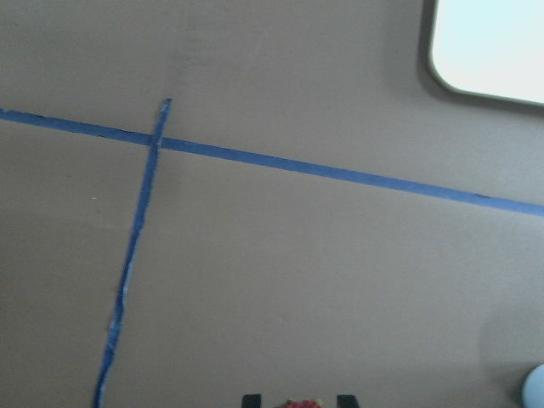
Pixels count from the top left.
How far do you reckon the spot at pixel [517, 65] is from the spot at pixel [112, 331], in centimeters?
43.9 centimeters

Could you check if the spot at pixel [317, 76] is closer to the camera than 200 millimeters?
nope

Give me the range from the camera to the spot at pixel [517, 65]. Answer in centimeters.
37.1 centimeters

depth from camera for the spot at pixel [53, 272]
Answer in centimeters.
33.6 centimeters

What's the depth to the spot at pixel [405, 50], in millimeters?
366 millimeters

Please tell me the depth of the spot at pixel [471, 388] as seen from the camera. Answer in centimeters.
35.5 centimeters

